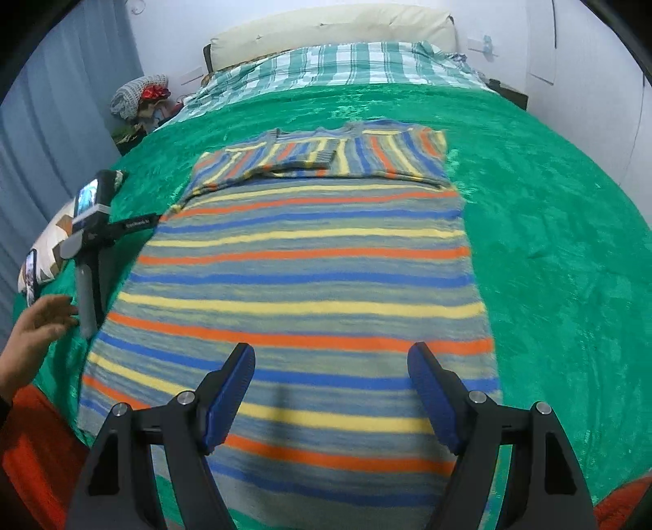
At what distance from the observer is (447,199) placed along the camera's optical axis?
0.232 meters

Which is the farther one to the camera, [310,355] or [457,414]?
[310,355]

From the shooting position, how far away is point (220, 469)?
0.120m

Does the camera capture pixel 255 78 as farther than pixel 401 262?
Yes

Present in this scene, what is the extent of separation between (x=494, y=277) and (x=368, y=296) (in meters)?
0.109

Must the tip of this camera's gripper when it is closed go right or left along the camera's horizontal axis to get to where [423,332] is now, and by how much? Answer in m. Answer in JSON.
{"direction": "right", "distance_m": 0.061}

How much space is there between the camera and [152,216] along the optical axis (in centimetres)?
27.5

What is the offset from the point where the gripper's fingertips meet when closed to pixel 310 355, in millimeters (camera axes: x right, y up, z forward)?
(-13, -13, 31)

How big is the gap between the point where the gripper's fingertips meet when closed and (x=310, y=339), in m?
0.040

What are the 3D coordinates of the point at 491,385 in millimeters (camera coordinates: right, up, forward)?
(104, -68, 128)

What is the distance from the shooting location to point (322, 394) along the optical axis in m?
0.144

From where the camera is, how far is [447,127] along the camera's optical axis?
14.51 inches

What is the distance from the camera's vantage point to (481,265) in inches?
7.26

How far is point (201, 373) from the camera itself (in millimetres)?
162

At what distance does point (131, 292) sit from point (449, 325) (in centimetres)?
30.9

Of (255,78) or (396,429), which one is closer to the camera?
(396,429)

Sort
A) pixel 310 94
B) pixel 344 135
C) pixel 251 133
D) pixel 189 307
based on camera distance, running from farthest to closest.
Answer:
pixel 310 94
pixel 251 133
pixel 344 135
pixel 189 307

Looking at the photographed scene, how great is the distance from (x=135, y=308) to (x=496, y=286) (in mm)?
341

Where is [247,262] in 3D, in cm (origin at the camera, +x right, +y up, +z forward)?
(-7.5, 1.6, 22.1)

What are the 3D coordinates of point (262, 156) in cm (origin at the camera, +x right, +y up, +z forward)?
(-10.8, 19.8, 36.0)

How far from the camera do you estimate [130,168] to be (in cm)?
58.3

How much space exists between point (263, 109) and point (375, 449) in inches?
31.16

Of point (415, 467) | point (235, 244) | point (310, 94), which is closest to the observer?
point (415, 467)

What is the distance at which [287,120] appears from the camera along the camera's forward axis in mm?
470

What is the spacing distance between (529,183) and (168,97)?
2437mm

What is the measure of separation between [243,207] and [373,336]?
21.4cm

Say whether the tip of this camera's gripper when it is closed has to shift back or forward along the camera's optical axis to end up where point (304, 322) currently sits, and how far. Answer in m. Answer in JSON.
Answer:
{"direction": "forward", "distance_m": 0.046}
